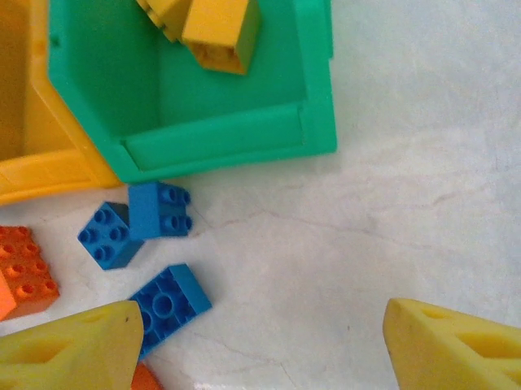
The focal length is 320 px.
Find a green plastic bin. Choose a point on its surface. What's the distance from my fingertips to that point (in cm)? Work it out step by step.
Where the fingertips would meet: pixel (261, 316), depth ≈ 9.3 cm
Green plastic bin: pixel (164, 118), depth ≈ 21.0 cm
Forward = object depth - fingertip depth = 21.0 - 9.3 = 11.7 cm
Right of the fingertips ≈ -6.2 cm
Down from the fingertips ≈ -8.6 cm
Total distance = √(forward² + right² + down²) = √(11.7² + (-6.2)² + (-8.6)²) = 15.8 cm
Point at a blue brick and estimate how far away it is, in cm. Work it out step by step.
Location: (106, 236)
Edge pixels: (93, 216), (133, 255)
Size in the image = √((133 - 93)² + (255 - 216)²) = 56 px
True size ≈ 3.5 cm
Depth = focal length × true size / size in the image = 320 × 3.5 / 56 = 20.0 cm
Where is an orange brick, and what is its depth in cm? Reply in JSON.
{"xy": [28, 286], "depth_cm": 20.6}
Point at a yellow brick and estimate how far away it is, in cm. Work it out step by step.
Location: (221, 28)
Edge pixels: (185, 27), (256, 38)
Size in the image = √((256 - 185)² + (38 - 27)²) = 72 px
True size ≈ 4.2 cm
Depth = focal length × true size / size in the image = 320 × 4.2 / 72 = 18.7 cm
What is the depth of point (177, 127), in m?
0.16
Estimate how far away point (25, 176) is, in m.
0.19
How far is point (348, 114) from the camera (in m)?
0.18
